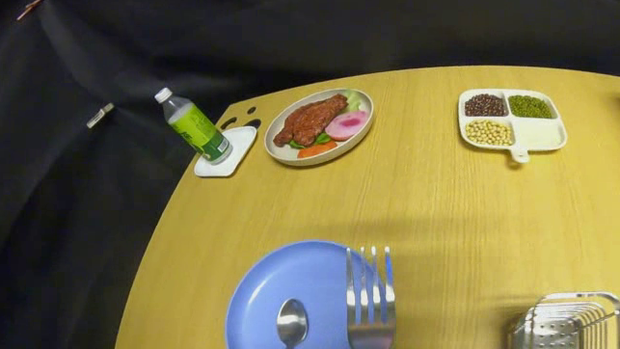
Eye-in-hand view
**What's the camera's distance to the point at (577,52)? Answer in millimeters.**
440

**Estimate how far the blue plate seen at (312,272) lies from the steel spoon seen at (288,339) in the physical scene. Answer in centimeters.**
9.7

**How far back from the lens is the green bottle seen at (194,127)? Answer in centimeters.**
59.6

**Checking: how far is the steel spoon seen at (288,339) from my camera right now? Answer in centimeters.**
30.3

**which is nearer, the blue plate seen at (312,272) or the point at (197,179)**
blue plate seen at (312,272)

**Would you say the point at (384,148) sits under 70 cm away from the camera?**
Yes

